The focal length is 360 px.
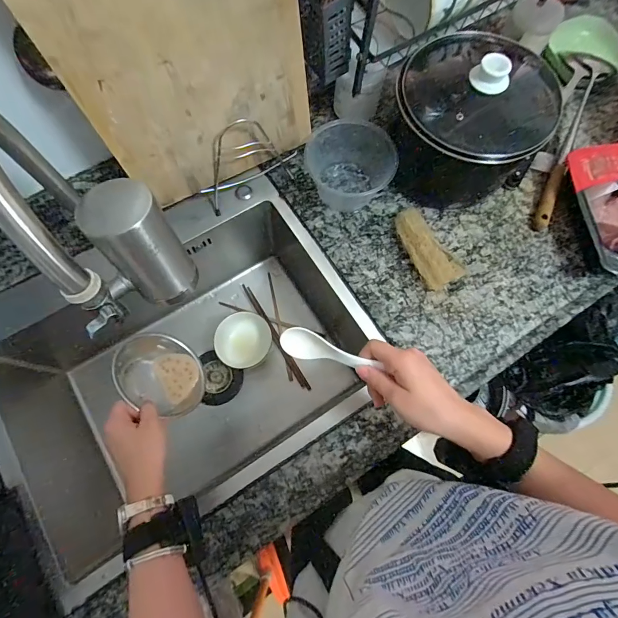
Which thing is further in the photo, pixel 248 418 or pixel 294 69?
pixel 248 418

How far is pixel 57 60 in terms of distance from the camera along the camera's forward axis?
0.36 m

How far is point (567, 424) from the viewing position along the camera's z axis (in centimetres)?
105.0

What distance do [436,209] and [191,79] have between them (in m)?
0.41

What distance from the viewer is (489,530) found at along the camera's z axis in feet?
0.97

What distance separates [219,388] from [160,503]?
0.36 meters

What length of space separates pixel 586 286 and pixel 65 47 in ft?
2.41

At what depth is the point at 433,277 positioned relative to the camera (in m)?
0.55

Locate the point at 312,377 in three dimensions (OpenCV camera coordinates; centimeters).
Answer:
(0.7, 13.8, 72.0)

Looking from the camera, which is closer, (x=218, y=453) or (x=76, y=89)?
(x=76, y=89)

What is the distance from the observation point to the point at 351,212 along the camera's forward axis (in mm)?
610

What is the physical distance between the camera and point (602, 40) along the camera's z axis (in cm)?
64.6

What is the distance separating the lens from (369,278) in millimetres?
576

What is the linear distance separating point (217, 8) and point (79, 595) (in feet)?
2.35

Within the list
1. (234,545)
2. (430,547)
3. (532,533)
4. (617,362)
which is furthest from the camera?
(617,362)

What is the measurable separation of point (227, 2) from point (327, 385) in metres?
0.59

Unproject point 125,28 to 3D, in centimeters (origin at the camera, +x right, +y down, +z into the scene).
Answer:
(-18.7, -28.6, 36.5)

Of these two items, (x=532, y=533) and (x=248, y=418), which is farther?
(x=248, y=418)

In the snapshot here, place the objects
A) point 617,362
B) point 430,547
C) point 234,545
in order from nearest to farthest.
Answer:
point 430,547 < point 234,545 < point 617,362

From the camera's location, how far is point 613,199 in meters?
0.54

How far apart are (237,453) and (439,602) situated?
0.48m

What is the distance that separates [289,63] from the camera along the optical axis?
0.47 m

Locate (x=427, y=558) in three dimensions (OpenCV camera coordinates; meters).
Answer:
(0.103, 0.216, 0.309)
